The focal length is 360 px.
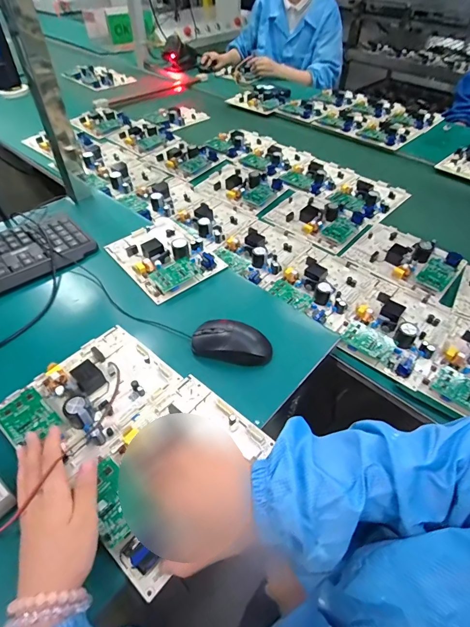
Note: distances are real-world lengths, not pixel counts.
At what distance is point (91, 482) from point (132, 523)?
5.6cm

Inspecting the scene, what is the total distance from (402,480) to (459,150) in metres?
1.014

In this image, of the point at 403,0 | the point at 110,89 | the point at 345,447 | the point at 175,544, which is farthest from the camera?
the point at 403,0

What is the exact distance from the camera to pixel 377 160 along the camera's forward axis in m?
1.056

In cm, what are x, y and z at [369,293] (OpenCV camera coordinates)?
(23.7, -3.5, 62.8)

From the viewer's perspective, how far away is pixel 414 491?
31.5cm

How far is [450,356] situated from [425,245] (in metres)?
0.247

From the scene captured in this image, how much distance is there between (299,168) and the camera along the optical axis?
91.1 centimetres

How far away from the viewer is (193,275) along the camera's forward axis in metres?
0.591

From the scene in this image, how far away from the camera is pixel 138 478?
34.4cm

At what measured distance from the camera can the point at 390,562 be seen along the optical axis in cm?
29.4

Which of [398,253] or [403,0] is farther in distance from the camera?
[403,0]

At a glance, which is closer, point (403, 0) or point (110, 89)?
point (110, 89)

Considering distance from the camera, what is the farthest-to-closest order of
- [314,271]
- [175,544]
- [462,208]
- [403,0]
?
[403,0] → [462,208] → [314,271] → [175,544]

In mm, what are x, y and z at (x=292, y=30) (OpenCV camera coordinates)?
(241, -1183, 1491)

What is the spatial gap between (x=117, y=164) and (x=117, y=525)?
0.840 m

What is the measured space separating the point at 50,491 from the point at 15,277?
385 millimetres

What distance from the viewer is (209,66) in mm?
1507

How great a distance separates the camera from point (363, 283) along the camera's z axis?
25.31 inches

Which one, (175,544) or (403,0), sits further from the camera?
(403,0)

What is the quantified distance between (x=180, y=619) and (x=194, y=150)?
1128mm

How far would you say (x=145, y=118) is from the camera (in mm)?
1145

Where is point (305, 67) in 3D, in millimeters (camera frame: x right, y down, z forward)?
(297, -1035, 1499)
